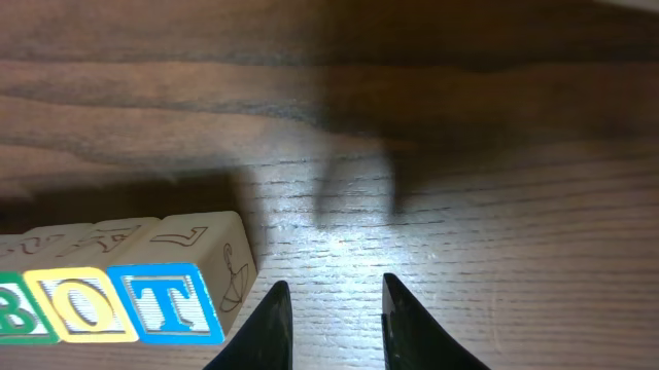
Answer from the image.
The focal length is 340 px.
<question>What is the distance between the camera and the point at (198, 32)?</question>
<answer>96 mm</answer>
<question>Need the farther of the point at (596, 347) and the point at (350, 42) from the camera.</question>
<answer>The point at (596, 347)</answer>
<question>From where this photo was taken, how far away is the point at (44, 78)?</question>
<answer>108 mm</answer>
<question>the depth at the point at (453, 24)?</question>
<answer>86 mm</answer>
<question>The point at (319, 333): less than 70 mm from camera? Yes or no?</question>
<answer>No</answer>
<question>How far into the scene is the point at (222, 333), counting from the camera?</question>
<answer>100 mm</answer>
